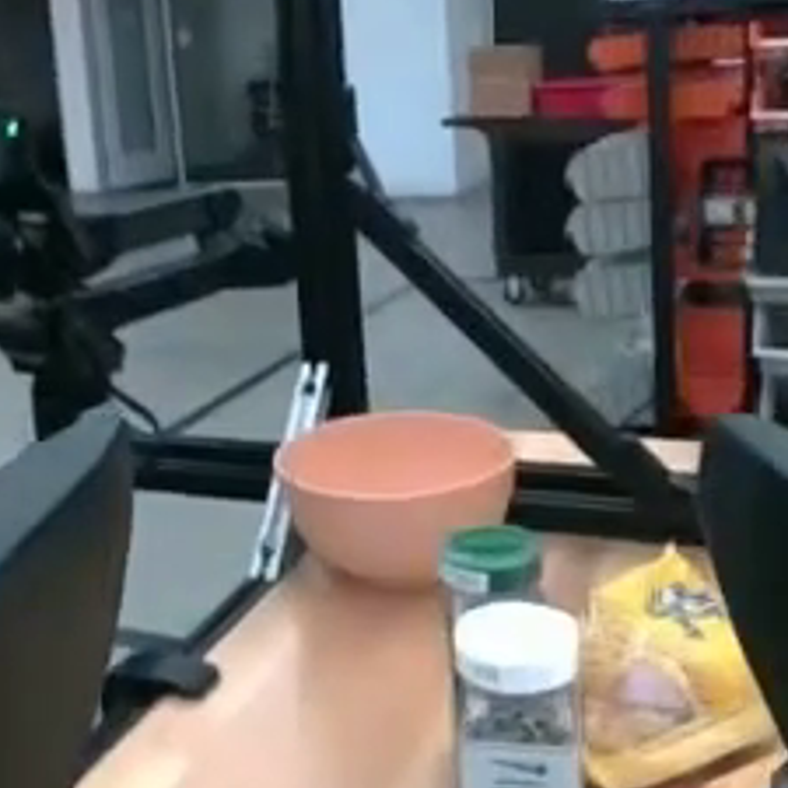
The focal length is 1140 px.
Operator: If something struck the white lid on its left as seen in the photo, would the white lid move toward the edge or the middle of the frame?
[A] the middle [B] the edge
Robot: B
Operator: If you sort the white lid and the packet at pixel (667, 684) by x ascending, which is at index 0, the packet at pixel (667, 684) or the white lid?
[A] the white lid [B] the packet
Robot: A
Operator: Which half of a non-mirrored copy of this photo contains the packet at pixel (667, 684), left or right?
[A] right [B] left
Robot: A
